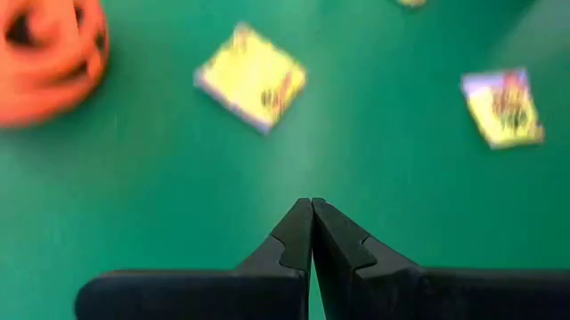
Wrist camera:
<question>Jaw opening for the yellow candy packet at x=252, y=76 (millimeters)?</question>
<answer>~85 millimeters</answer>
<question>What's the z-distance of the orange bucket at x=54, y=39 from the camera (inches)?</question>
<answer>~7.3 inches</answer>
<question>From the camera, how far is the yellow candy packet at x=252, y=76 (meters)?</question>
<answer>~0.271 meters</answer>
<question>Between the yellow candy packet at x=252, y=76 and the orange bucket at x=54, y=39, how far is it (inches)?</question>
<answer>~5.7 inches</answer>
